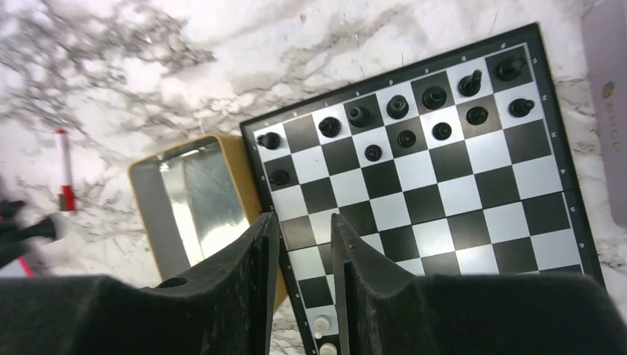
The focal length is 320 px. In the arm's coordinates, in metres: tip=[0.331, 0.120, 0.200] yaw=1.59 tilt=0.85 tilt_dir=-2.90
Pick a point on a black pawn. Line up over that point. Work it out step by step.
Black pawn: pixel (521, 106)
Going straight down, the gripper lands at: (352, 190)
Offset right in the picture: about 0.142 m
Offset up in the picture: about 0.071 m
Picture right, in the arm's axes = (cos(yaw), sin(yaw)) = (cos(1.59), sin(1.59)) = (-0.019, 1.000)
Picture up, in the arm's axes = (-sin(yaw), cos(yaw)) = (-1.000, -0.019)
Move = offset right * picture right + offset up * picture up = 0.142 * (-0.019, 1.000) + 0.071 * (-1.000, -0.019) = (-0.074, 0.141) m
Target = tip + move = (0.331, 0.120) + (-0.074, 0.141) = (0.257, 0.261) m
Length of the move = sqrt((-0.074)^2 + 0.141^2) = 0.159 m
Lined up before moving (within 0.02 m)? 0.159 >= 0.02, so no
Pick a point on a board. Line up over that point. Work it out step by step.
Board: pixel (462, 203)
Going straight down, the gripper lands at: (352, 190)
Offset right in the picture: about 0.099 m
Offset up in the picture: about -0.011 m
Picture right, in the arm's axes = (cos(yaw), sin(yaw)) = (cos(1.59), sin(1.59)) = (-0.019, 1.000)
Picture up, in the arm's axes = (-sin(yaw), cos(yaw)) = (-1.000, -0.019)
Move = offset right * picture right + offset up * picture up = 0.099 * (-0.019, 1.000) + (-0.011) * (-1.000, -0.019) = (0.009, 0.099) m
Target = tip + move = (0.331, 0.120) + (0.009, 0.099) = (0.340, 0.219) m
Length of the move = sqrt(0.009^2 + 0.099^2) = 0.099 m
Lined up before moving (within 0.02 m)? 0.099 >= 0.02, so no
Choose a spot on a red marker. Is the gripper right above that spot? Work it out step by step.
Red marker: pixel (66, 194)
Going straight down, the gripper lands at: (352, 190)
Offset right in the picture: about -0.370 m
Offset up in the picture: about -0.009 m
Picture right, in the arm's axes = (cos(yaw), sin(yaw)) = (cos(1.59), sin(1.59)) = (-0.019, 1.000)
Picture up, in the arm's axes = (-sin(yaw), cos(yaw)) = (-1.000, -0.019)
Move = offset right * picture right + offset up * picture up = -0.370 * (-0.019, 1.000) + (-0.009) * (-1.000, -0.019) = (0.016, -0.370) m
Target = tip + move = (0.331, 0.120) + (0.016, -0.370) = (0.347, -0.250) m
Length of the move = sqrt(0.016^2 + (-0.370)^2) = 0.370 m
Lined up (within 0.02 m)? 0.370 >= 0.02, so no
